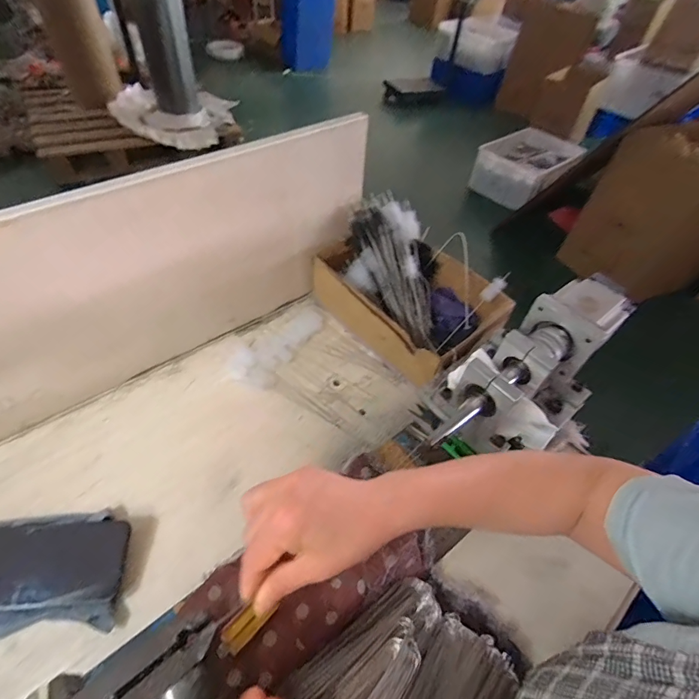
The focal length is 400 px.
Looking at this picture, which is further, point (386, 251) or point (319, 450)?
point (386, 251)

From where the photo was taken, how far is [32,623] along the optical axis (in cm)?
39.8

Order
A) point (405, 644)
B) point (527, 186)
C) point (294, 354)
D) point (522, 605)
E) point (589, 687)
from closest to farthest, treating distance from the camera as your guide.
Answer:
point (589, 687) → point (405, 644) → point (522, 605) → point (294, 354) → point (527, 186)

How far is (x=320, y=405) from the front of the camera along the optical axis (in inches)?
23.12

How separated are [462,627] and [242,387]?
1.285ft

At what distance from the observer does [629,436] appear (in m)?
1.562

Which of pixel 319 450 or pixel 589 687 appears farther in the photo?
pixel 319 450

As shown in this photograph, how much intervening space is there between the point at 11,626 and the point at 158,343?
350 millimetres

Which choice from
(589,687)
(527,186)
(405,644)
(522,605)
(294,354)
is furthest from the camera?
(527,186)

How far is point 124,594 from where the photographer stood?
1.373 ft

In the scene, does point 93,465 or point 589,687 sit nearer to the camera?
point 589,687

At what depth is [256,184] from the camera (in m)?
0.552

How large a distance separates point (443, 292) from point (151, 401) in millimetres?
482

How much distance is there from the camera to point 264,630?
36.2cm

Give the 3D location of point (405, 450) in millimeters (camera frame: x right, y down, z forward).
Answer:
(69, 125, 502)

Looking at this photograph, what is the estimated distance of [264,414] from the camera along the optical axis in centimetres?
56.0

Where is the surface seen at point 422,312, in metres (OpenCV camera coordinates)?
(0.117, -0.060, 0.648)

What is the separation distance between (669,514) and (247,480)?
42.0cm

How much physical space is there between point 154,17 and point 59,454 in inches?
100.15

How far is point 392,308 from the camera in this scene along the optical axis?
635mm

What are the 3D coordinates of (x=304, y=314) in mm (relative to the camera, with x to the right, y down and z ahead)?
(-77, -60, 688)

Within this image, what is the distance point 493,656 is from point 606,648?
148 mm

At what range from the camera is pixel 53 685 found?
251 millimetres
